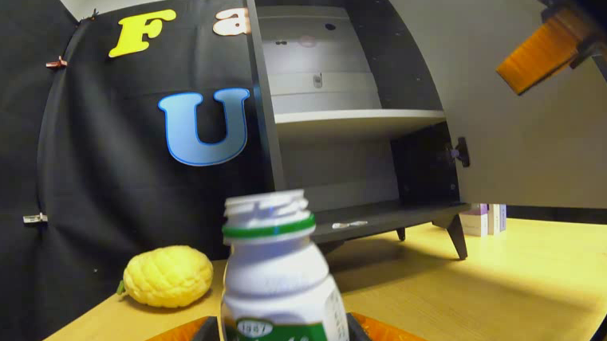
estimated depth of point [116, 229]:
0.628 metres
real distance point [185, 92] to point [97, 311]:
0.756 metres
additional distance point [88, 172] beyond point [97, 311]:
0.333 metres
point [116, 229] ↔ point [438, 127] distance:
0.929 metres
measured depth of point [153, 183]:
0.677 metres
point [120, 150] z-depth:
0.661 metres
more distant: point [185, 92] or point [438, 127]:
point [185, 92]
